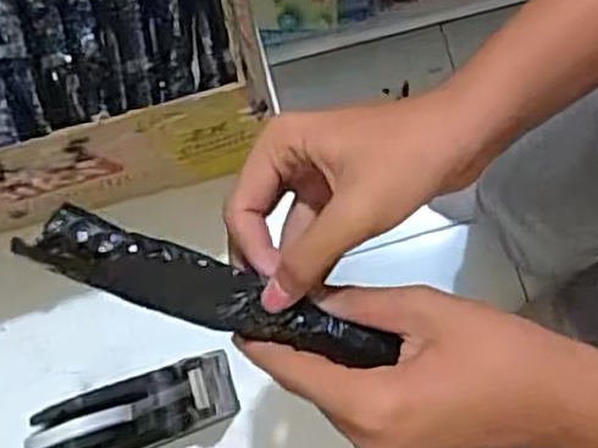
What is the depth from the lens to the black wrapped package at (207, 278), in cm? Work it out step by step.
Edge pixels: (40, 231), (396, 361)
True span across the view ≈ 18.2 cm
Span in the image = √((396 − 40)² + (361 − 231)²) = 379 px
Focal length ≈ 790 px
Depth = focal length × true span / span in the image = 790 × 18.2 / 379 = 37.9 cm
